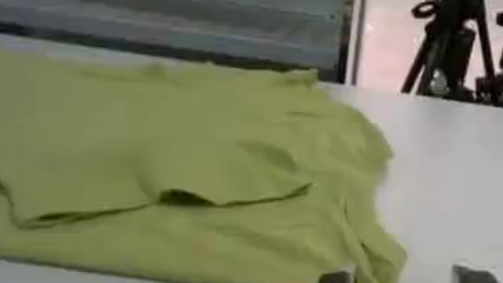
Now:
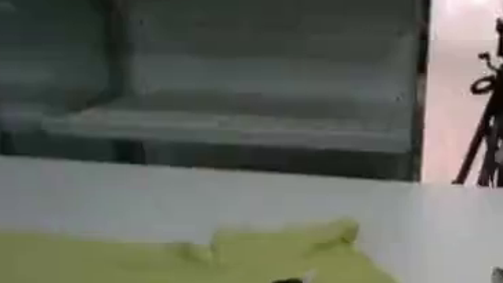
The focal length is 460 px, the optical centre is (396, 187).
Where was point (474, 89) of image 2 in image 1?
[416, 12]
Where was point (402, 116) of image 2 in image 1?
[334, 33]
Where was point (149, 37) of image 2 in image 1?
out of view
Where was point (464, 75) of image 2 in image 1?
out of view
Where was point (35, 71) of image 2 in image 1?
out of view
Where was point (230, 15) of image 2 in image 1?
out of view
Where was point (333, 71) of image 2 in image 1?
out of view
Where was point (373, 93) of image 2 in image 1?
[305, 6]
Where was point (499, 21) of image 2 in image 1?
out of view
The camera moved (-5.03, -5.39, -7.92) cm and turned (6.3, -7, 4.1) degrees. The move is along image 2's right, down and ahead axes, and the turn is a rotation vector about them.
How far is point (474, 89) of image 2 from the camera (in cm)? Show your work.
Same point in image 1: (416, 12)
Lens distortion: small
Corrected for the turn = (416, 12) rotated by (-6.3, 7, -4.1) degrees = (461, 63)
Disparity in y = 63 - 89 = -26 px
Pixels from centre = 63 - 187 = -124 px
Depth = (focal length * move down - pixels from centre * move ahead) / disparity = (460 * (-5.39) - (-124) * (-7.92)) / (-26) = (-2479.4 - 982.08) / (-26) = -3461.48 / (-26) = 133.1 cm
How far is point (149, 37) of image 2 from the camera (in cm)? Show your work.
Same point in image 1: out of view, so can't triangulate
Depth: about 138.1 cm
